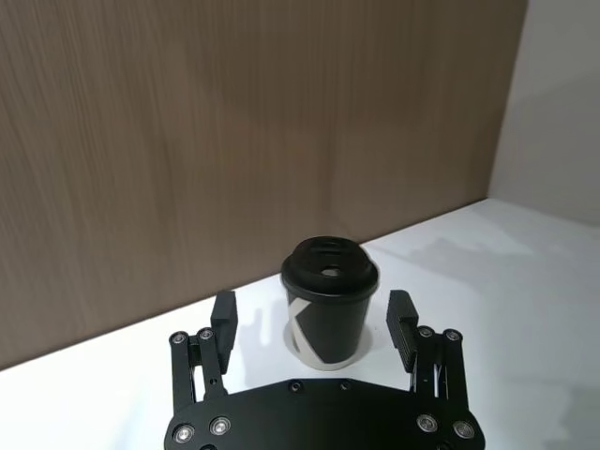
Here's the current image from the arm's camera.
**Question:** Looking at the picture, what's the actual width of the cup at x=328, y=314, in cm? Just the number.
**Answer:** 8

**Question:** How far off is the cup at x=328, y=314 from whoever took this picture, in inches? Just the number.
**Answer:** 12

